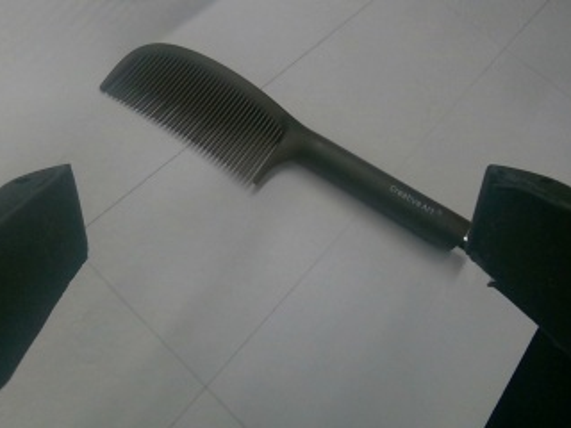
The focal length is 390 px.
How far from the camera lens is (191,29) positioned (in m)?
0.236

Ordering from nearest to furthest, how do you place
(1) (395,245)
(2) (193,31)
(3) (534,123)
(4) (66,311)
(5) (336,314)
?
(4) (66,311)
(5) (336,314)
(1) (395,245)
(2) (193,31)
(3) (534,123)

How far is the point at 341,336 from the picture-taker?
0.188 metres

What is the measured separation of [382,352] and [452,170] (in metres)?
0.118

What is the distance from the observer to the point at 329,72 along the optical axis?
0.247m

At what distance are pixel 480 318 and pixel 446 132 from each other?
4.43 inches

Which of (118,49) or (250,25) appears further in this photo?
(250,25)

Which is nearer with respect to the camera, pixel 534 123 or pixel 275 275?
pixel 275 275

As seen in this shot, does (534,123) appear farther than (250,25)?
Yes

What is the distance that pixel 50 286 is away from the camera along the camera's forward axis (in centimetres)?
7.2

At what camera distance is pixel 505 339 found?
0.207m

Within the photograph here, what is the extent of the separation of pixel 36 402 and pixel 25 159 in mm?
114

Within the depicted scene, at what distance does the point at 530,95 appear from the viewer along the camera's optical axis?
28.0cm

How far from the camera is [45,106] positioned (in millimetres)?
195

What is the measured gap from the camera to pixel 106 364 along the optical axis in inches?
6.25

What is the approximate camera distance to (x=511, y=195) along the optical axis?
7.9 centimetres

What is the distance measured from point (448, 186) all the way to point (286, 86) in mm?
113

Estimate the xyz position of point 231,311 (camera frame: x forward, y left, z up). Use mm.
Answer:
(179, 26, -46)

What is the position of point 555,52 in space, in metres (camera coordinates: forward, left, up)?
(0.303, -0.199, 0.120)

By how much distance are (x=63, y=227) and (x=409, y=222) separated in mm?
168

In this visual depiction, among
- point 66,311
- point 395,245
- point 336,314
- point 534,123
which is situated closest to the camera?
point 66,311

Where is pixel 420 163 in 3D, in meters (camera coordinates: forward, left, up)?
(0.236, -0.079, 0.030)

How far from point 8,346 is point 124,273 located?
117mm
